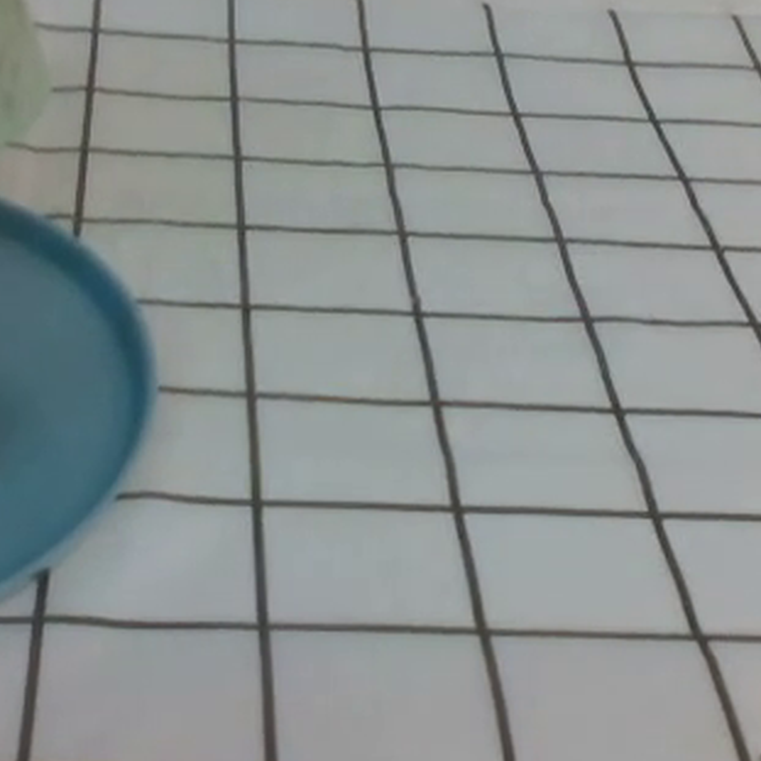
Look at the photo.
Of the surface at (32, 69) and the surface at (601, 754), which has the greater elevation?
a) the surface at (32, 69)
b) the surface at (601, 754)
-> a
